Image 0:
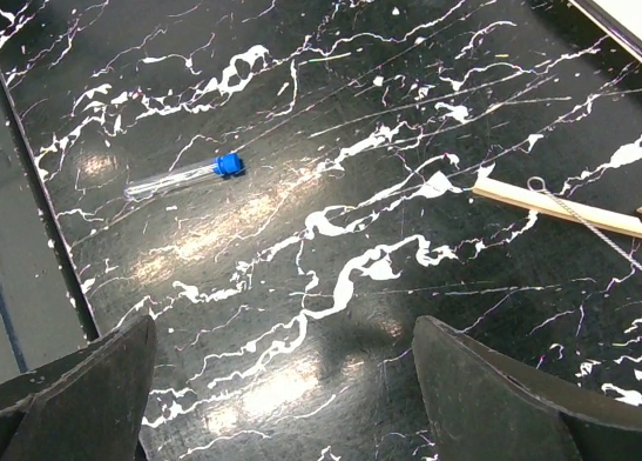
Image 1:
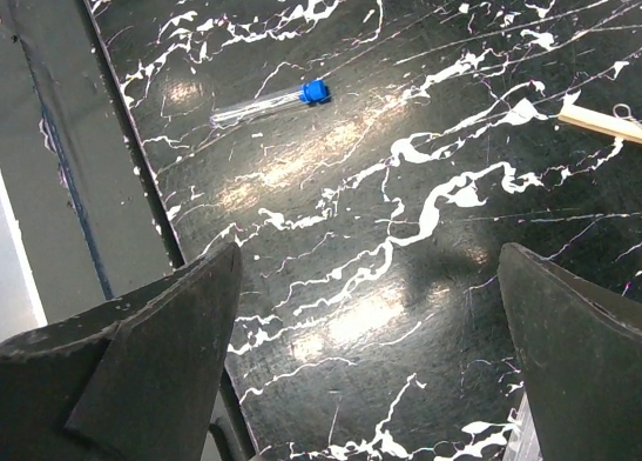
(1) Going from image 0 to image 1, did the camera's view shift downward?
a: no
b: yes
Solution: b: yes
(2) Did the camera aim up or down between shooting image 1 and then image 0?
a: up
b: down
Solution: a: up
